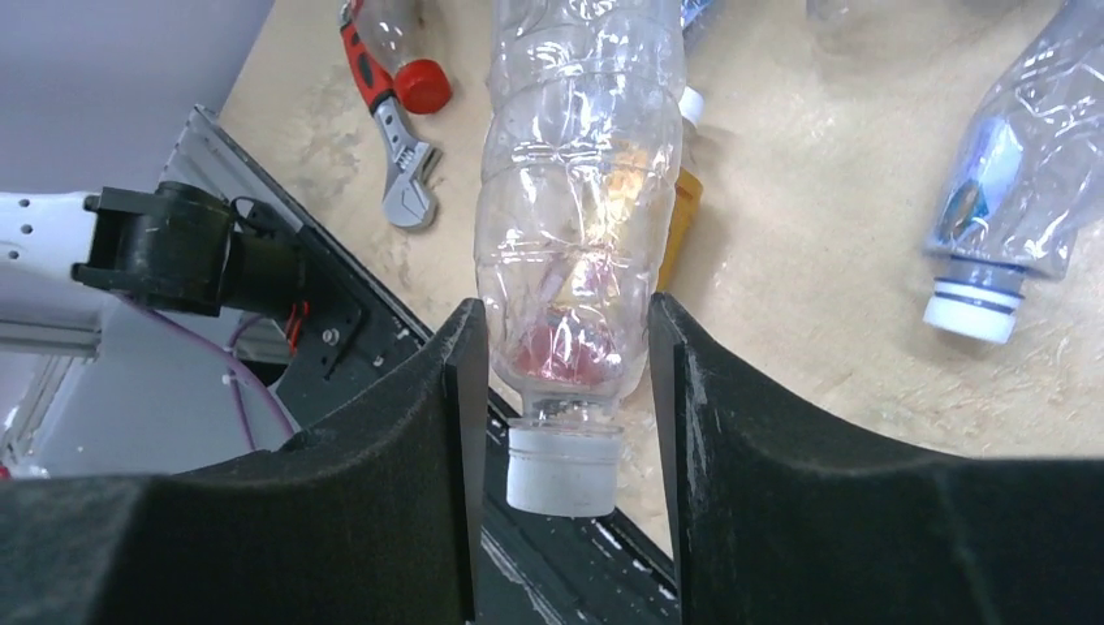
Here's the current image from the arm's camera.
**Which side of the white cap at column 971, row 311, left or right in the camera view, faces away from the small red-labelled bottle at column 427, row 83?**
right

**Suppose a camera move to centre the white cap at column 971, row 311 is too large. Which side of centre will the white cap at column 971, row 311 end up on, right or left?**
left

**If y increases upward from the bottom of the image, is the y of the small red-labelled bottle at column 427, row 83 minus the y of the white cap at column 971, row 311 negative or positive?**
positive

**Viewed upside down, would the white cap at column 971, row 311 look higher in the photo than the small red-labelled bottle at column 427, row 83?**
yes

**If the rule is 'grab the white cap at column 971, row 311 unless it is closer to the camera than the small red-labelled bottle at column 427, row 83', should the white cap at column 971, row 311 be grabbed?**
no

